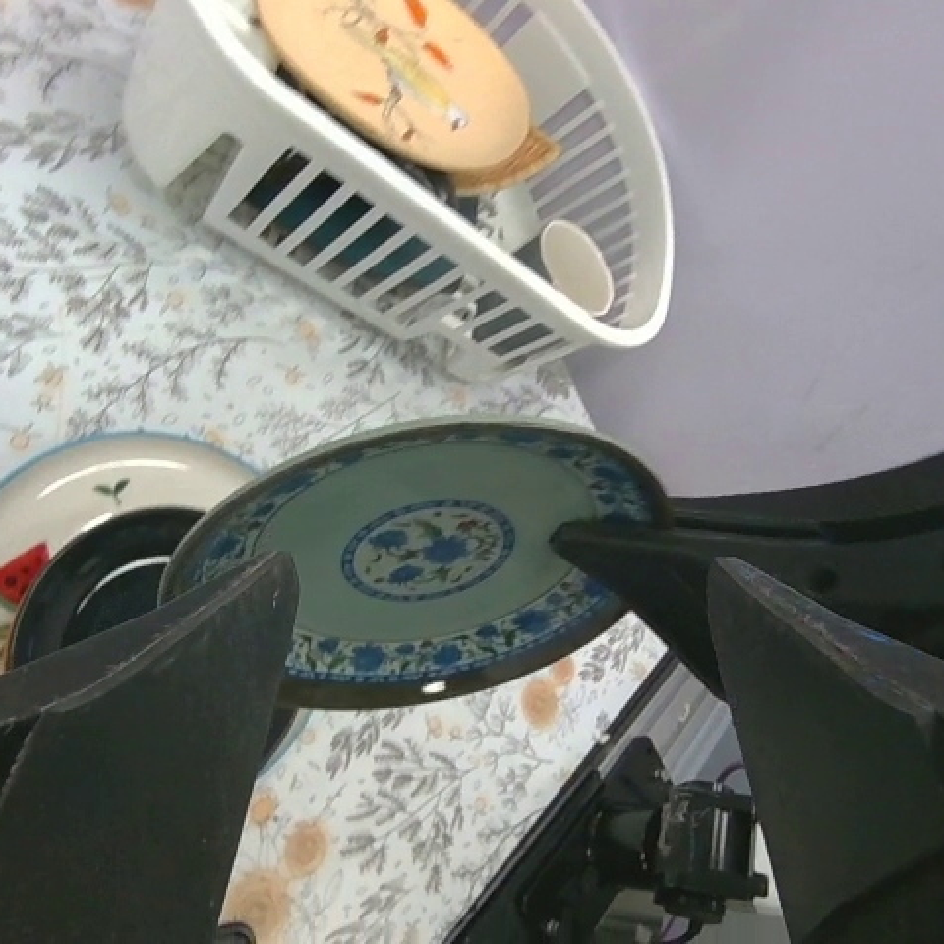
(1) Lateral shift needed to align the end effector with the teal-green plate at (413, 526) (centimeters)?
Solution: 2.6 centimeters to the left
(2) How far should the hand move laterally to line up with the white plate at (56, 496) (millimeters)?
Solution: 232 millimeters to the left
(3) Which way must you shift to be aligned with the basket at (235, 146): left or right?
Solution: Left
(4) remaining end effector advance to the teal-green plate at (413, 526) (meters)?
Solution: 0.053 meters
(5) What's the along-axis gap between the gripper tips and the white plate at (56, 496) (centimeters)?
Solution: 16.3 centimeters
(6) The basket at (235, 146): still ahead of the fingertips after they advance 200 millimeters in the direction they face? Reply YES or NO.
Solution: YES
